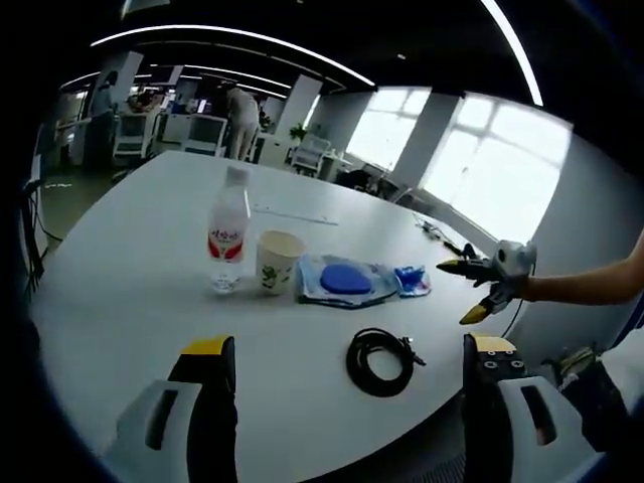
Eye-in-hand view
In the camera view, does sliding the blue disc away from the plastic bottle at pixel (x=228, y=220) mean moving it right or left?

Right.

Which side of the plastic bottle at pixel (x=228, y=220), left or right in the camera view, faces away from the blue disc?

Left.

If depth is the z coordinate along the optical axis, pointing away from the lens, is the depth of the blue disc lower than that of the plastic bottle at pixel (x=228, y=220)?

No.

If they were exactly equal in size, which would fill less of the frame: the plastic bottle at pixel (x=228, y=220) or the blue disc?

The blue disc.

